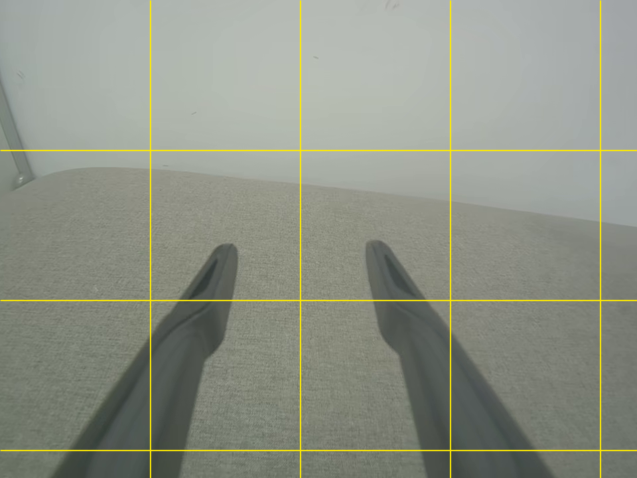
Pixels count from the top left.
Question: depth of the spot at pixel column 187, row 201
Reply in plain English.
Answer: 40 cm, roughly.

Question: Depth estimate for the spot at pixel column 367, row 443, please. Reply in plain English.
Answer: It's 20 cm away.

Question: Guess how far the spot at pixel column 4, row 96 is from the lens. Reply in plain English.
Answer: 57 cm, roughly.

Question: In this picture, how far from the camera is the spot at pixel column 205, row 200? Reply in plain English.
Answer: Somewhere near 40 cm.

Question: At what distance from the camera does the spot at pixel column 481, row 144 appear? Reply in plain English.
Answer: About 63 cm.

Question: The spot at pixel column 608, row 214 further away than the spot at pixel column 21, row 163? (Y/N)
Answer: Y.

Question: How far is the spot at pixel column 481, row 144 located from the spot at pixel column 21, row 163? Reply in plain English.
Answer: Close to 92 cm.

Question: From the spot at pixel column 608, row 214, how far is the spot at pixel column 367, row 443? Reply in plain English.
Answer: Looks like 85 cm.

